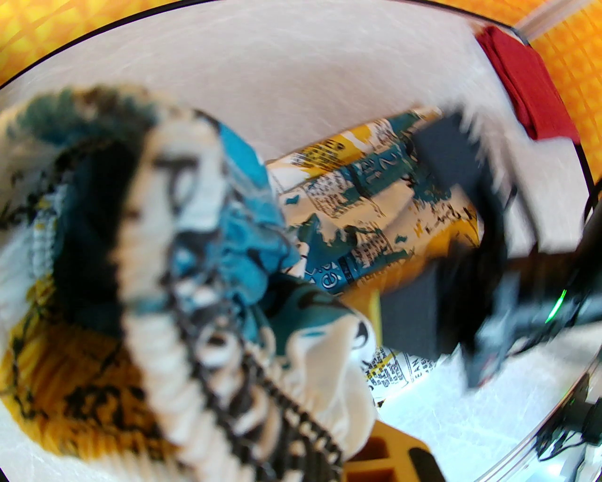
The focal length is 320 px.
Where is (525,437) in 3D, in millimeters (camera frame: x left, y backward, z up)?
(-359, -323, -297)

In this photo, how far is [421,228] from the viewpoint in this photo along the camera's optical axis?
286 mm

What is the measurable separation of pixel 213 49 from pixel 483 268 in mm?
312

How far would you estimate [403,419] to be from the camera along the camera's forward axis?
27.9 cm

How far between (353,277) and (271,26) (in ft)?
0.941

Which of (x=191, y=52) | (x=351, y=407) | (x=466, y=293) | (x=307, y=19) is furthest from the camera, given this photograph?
(x=307, y=19)

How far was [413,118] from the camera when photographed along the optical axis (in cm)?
31.0

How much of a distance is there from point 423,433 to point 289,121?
13.85 inches

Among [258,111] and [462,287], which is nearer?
[462,287]

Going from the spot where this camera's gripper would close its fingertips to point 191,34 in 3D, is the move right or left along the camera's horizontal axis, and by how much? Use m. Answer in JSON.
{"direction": "left", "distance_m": 0.113}

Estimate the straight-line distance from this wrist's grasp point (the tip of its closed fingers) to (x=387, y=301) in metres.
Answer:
0.093

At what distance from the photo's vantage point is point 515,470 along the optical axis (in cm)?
31.6

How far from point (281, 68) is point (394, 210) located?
0.182 metres

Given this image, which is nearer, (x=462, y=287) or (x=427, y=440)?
(x=462, y=287)

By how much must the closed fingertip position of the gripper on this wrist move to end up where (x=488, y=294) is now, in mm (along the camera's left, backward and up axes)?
(-96, -39, 25)

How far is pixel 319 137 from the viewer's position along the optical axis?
28.2 cm

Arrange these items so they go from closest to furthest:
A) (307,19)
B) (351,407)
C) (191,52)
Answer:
(351,407)
(191,52)
(307,19)

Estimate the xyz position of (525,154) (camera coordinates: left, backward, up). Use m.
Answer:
(-0.338, -0.362, 0.146)

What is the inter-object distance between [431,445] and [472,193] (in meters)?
0.290

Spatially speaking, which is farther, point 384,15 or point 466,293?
point 384,15

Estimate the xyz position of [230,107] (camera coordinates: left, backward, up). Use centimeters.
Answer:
(6.5, -26.5, 13.3)

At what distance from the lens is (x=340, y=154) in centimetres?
28.3

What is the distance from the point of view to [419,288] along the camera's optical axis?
158mm

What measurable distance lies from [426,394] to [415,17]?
502mm

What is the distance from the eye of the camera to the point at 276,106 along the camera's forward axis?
0.275m

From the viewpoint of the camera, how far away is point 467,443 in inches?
11.57

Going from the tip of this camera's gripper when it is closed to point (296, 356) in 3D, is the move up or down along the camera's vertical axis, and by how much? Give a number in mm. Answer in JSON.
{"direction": "up", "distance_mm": 23}
